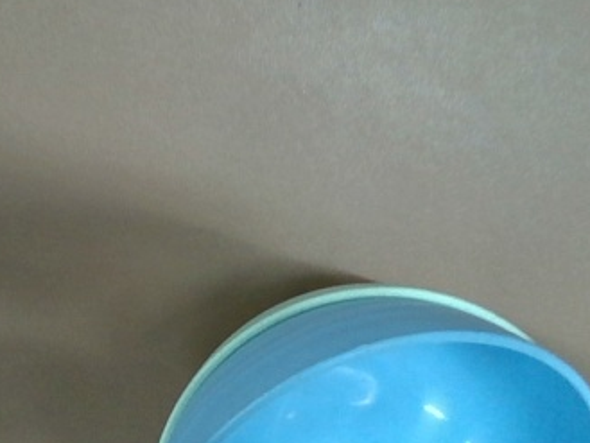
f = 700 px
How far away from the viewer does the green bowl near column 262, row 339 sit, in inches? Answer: 7.7
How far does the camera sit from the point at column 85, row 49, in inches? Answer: 9.0
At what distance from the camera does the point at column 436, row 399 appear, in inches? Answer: 9.7
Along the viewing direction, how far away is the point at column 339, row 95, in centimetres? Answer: 24.0
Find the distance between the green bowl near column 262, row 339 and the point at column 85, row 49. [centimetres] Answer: 11.4
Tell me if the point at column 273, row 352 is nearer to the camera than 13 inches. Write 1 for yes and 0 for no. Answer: 1
